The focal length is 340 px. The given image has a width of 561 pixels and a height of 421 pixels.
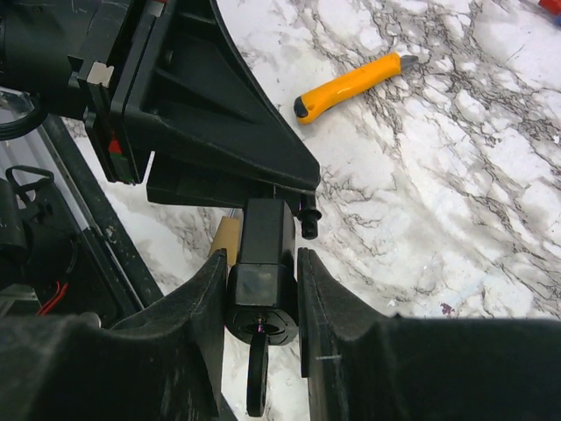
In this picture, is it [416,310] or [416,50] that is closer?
[416,310]

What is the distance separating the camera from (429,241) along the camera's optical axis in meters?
0.32

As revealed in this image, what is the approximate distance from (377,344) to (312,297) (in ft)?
0.18

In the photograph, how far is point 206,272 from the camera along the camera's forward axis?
114 millimetres

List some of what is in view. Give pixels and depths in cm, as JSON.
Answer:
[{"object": "black padlock", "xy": [265, 230], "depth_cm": 13.1}]

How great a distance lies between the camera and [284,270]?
12.4 cm

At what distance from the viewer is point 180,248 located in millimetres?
360

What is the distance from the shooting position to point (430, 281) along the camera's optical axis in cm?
31.0

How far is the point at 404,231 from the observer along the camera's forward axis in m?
0.33

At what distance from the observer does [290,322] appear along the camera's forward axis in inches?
4.89

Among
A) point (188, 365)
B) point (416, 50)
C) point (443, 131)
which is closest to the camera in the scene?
point (188, 365)

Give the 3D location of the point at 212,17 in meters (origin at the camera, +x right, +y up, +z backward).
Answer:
(-0.032, 0.087, -0.152)

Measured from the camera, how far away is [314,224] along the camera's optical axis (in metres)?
0.18

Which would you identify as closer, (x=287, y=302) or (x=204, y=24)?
(x=287, y=302)

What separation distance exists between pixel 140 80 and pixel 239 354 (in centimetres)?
26.7

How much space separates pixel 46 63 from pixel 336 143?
0.27 meters

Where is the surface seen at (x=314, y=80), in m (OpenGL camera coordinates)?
(0.035, 0.150, -0.387)

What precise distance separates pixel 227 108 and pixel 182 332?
4.00 inches
